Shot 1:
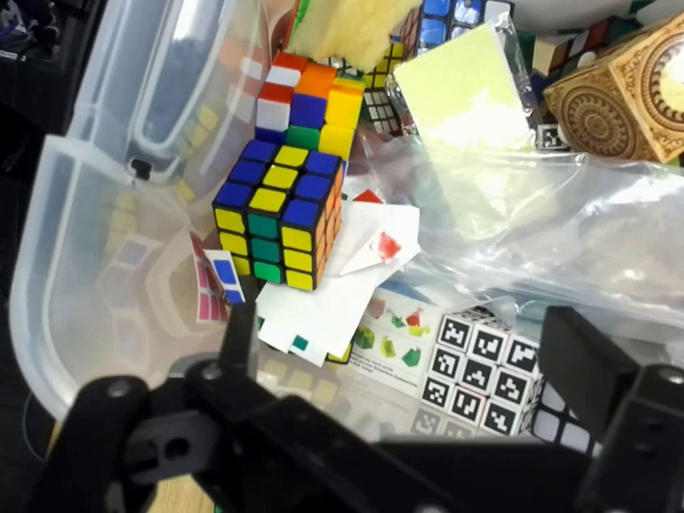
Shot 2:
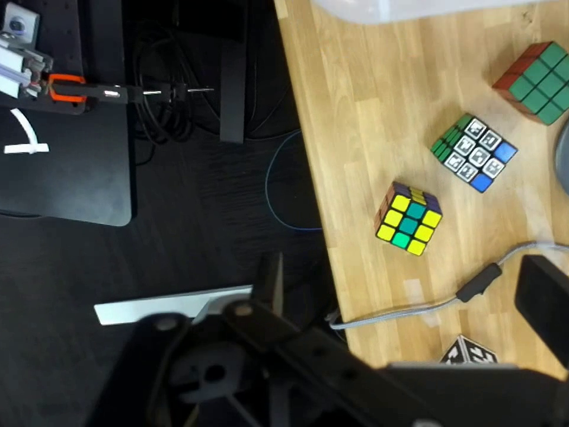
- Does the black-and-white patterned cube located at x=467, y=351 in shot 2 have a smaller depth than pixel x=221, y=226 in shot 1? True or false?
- false
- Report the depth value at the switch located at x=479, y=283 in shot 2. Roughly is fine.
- 491 mm
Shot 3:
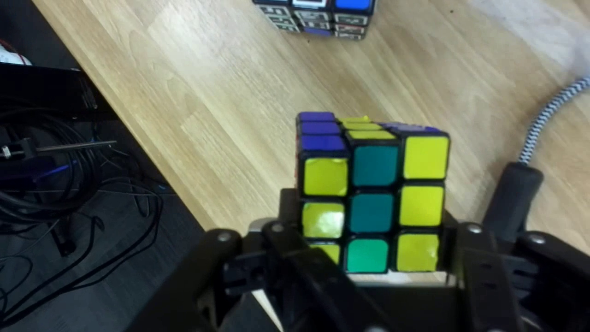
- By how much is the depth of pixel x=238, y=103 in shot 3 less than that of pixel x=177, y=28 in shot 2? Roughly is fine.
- 554 mm
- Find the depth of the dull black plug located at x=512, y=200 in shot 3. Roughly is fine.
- 174 mm
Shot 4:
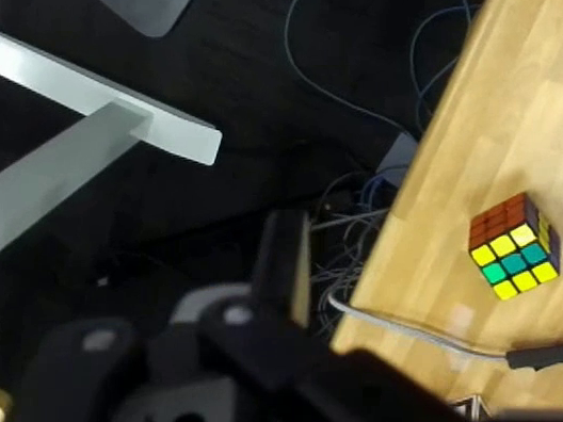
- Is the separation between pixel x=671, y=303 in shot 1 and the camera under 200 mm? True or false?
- false
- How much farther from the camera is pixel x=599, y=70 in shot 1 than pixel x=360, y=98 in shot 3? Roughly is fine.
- 79 mm
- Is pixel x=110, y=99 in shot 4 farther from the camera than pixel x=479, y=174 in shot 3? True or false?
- true
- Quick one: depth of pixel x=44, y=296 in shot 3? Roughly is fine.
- 1289 mm
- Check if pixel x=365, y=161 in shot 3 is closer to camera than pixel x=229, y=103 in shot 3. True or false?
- true
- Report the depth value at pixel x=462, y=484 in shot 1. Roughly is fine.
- 87 mm
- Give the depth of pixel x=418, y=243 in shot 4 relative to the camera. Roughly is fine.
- 691 mm
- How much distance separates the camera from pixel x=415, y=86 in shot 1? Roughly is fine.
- 324 mm
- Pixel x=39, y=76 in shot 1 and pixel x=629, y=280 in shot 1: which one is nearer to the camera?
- pixel x=629, y=280 in shot 1
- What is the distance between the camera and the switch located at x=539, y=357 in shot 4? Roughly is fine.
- 688 mm
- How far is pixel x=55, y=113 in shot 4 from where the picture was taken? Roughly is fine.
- 1633 mm
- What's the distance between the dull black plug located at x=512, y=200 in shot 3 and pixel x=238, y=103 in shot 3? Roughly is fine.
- 165 mm
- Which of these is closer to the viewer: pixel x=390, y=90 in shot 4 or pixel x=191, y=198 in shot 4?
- pixel x=390, y=90 in shot 4
